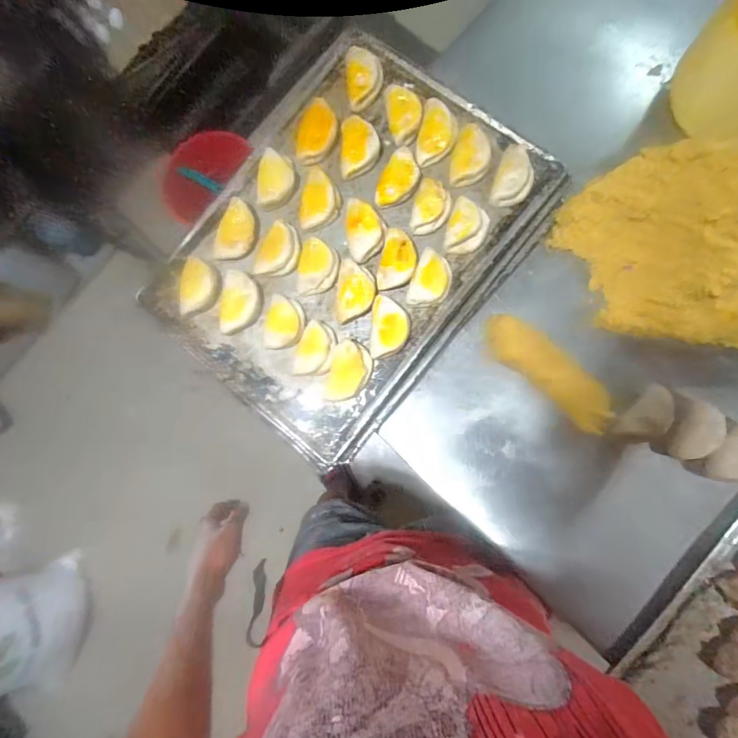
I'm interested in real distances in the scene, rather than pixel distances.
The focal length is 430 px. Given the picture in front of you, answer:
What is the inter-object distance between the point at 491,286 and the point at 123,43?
126.7cm

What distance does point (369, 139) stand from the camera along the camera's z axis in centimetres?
51.7

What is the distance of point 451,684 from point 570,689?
2.77 inches

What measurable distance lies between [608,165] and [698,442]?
0.350 metres

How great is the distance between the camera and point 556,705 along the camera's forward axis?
0.814ft

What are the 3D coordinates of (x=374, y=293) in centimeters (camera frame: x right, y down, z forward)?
(0.7, -9.0, 50.7)

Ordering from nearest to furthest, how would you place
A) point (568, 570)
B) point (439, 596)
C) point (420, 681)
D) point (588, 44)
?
point (420, 681)
point (439, 596)
point (568, 570)
point (588, 44)

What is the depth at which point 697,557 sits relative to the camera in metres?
0.476

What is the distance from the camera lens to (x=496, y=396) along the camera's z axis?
0.525 meters

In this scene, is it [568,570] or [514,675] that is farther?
[568,570]

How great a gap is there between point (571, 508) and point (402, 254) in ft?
1.168

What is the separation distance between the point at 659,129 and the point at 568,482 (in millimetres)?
464

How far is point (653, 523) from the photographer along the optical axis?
1.600ft

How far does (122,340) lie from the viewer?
5.622 ft

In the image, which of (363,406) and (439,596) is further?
(363,406)

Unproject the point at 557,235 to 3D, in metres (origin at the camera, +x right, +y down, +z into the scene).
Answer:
(0.234, -0.166, 0.530)

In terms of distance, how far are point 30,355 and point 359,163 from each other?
162.0 cm

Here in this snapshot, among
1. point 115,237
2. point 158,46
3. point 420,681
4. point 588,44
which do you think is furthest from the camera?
point 115,237

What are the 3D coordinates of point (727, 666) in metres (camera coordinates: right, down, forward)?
(0.382, 0.317, 0.455)

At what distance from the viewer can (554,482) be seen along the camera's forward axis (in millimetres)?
502

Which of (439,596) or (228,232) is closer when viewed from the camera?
(439,596)

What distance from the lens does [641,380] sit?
0.510 metres

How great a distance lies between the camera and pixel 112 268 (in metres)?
1.613
